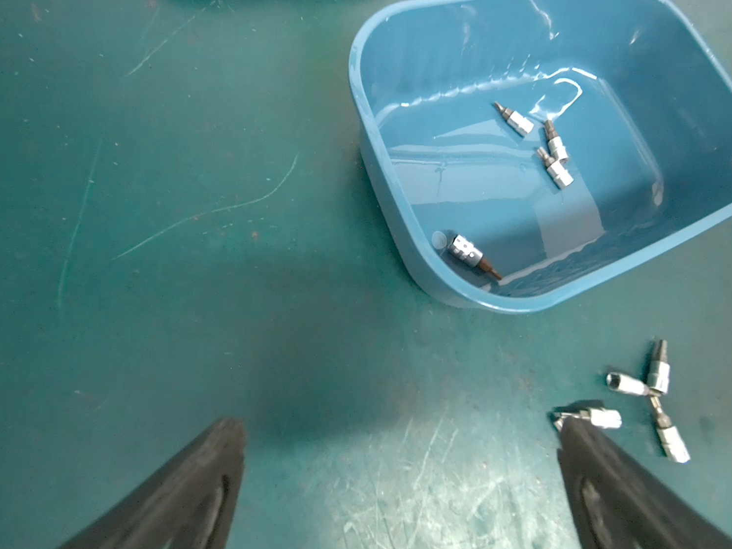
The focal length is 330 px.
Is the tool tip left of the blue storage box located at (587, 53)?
Yes
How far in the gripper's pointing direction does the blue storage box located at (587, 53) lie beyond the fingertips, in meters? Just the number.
0.235
